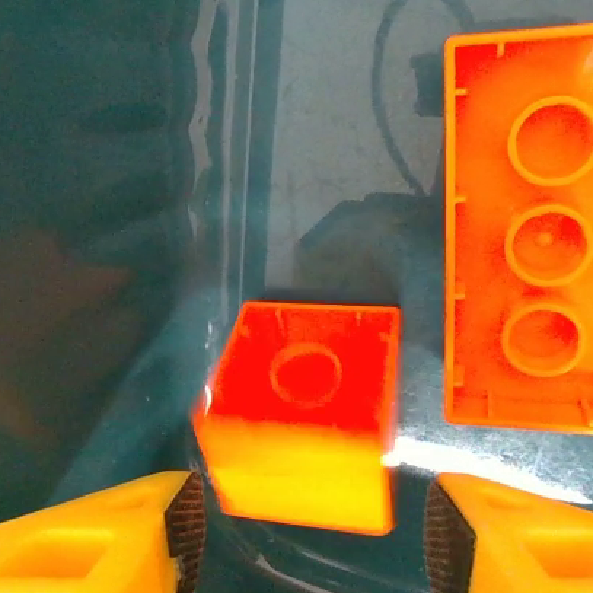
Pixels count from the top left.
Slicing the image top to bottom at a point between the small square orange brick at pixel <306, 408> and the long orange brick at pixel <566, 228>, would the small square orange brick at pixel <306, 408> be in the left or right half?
left
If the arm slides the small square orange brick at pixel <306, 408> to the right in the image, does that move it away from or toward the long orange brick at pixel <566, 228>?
toward
